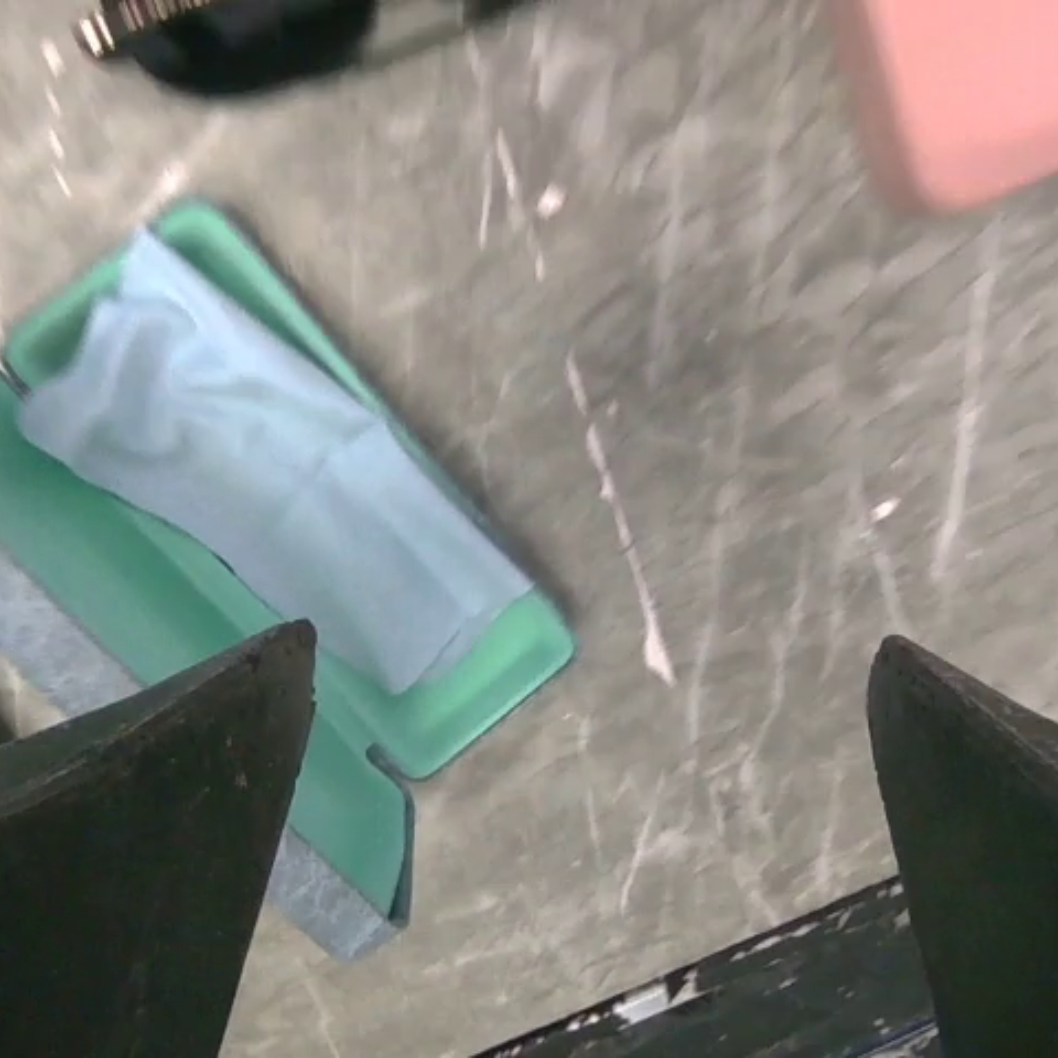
the light blue cloth at pixel [192, 417] how wide
Give it in millimeters. -> 55
Please report the distance between the lens and the pink case at pixel [984, 78]. Give it in millimeters. -> 257
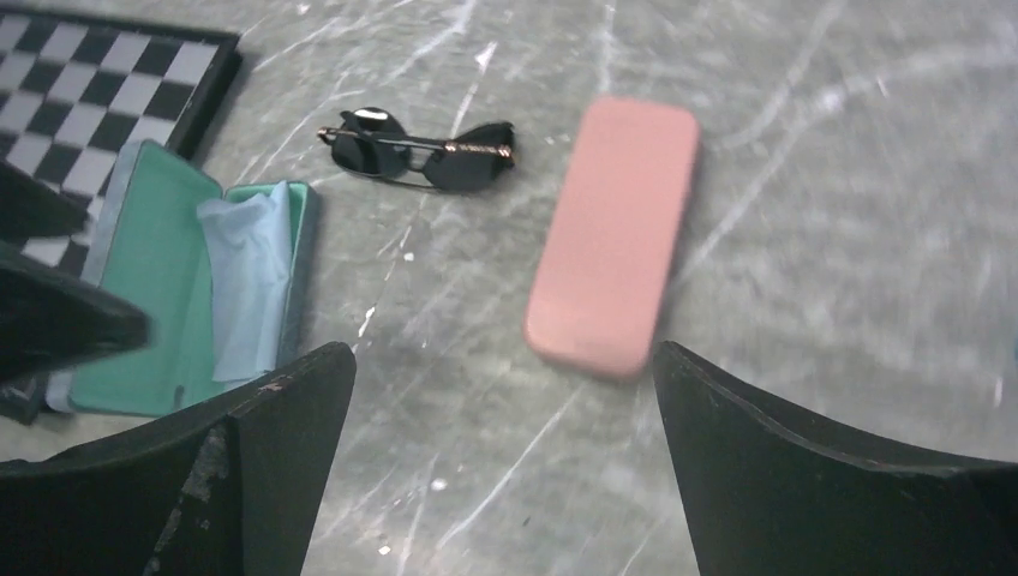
the pink case at pixel [612, 233] how wide
Give it in millimeters. -> 68
Please report the distance between the lens and the pink case at pixel [612, 233]. Give it in millimeters. -> 287
